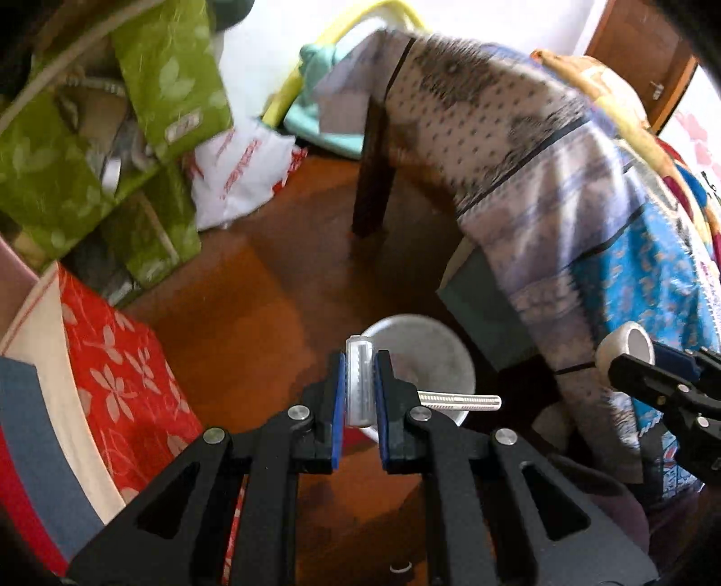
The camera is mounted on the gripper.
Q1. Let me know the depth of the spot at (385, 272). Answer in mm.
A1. 640 millimeters.

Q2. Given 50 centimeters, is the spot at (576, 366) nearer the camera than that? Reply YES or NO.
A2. YES.

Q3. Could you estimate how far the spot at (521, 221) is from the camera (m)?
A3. 0.223 meters.

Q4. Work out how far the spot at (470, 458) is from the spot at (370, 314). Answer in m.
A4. 0.529 meters.

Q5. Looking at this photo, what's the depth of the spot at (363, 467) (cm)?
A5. 45.0 centimeters.

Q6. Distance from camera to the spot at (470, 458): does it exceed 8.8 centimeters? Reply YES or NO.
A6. NO.

